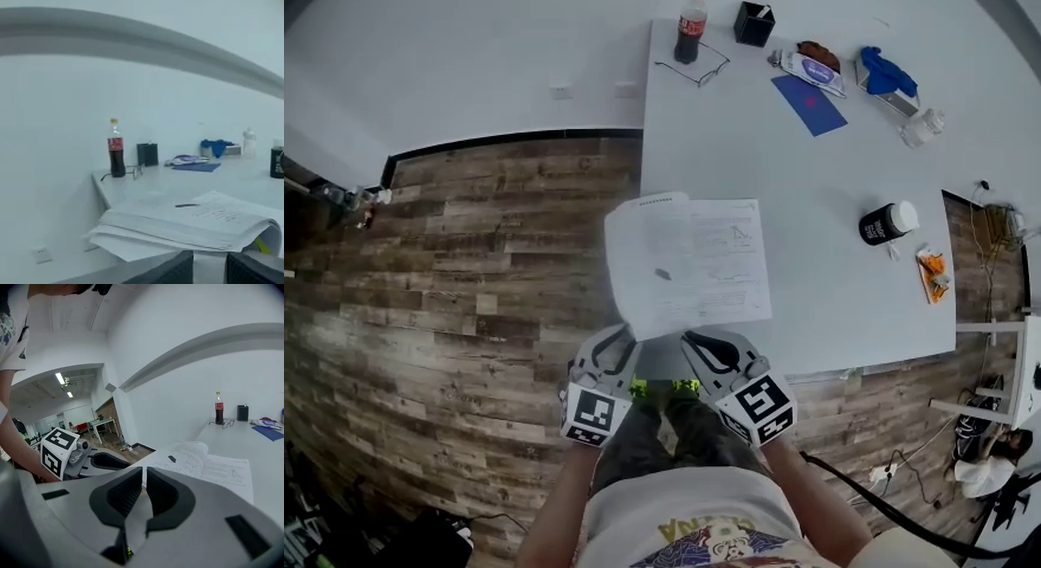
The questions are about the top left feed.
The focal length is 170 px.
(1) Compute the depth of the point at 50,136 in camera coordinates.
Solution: Approximately 34.1 inches.
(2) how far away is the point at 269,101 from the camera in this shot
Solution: I'd estimate 57.5 inches.
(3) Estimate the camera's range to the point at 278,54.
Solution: Depth: 49.9 inches.
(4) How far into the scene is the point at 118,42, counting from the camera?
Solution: Approximately 37.8 inches.
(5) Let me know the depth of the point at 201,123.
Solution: Around 45.7 inches.
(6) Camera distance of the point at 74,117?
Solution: Depth: 35.6 inches.
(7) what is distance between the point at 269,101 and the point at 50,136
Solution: approx 72.5 inches
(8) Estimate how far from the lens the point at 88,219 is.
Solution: 36.4 inches or so.
